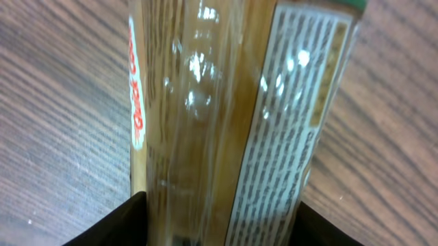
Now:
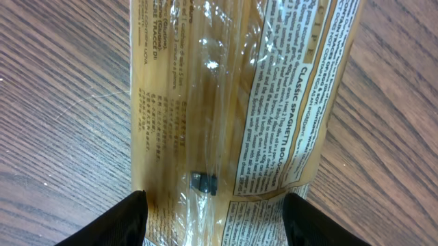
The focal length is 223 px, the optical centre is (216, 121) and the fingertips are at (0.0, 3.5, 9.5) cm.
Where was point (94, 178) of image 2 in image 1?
[81, 215]
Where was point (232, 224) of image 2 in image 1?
out of view
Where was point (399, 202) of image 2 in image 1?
[399, 235]
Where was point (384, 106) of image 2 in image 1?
[378, 139]
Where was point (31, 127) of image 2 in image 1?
[14, 165]
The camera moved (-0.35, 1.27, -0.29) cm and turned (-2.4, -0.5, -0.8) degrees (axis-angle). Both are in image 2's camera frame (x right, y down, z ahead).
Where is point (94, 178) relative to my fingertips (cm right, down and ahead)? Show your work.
In image 1: (81, 215)
Lens distortion: small
Corrected for the turn = (81, 215) rotated by (2.4, 0.5, 0.8) degrees = (85, 202)
Shift in y = 202 - 178 = 24 px
Pixels from centre = 202 - 121 = 81 px
Depth = (focal length * move down - pixels from centre * move ahead) / shift = (223 * 1.27 - 81 * (-0.29)) / 24 = (283.21 - (-23.49)) / 24 = 306.7 / 24 = 12.8 cm
Right of the camera = (x - centre x) * depth / focal length = (94 - 216) * 12.8 / 223 = -7.0 cm
Down from the camera = (y - centre y) * depth / focal length = (178 - 121) * 12.8 / 223 = 3.3 cm
From the fingertips = (right, down, depth) - fingertips = (-7.0, 3.3, 12.8) - (0.0, 3.5, 9.5) = (-7.0, -0.2, 3.3) cm
Would the fingertips close on that exact spot? no
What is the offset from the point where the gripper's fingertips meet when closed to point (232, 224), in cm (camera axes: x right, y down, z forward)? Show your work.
In image 1: out of view, so can't triangulate
Depth by eye ~ 9.3 cm
Right of the camera = (x - centre x) * depth / focal length = (232 - 216) * 9.3 / 223 = 0.7 cm
Down from the camera = (y - centre y) * depth / focal length = (224 - 121) * 9.3 / 223 = 4.3 cm
From the fingertips = (right, down, depth) - fingertips = (0.7, 4.3, 9.3) - (0.0, 3.5, 9.5) = (0.7, 0.8, -0.2) cm
Would the fingertips close on that exact spot? yes
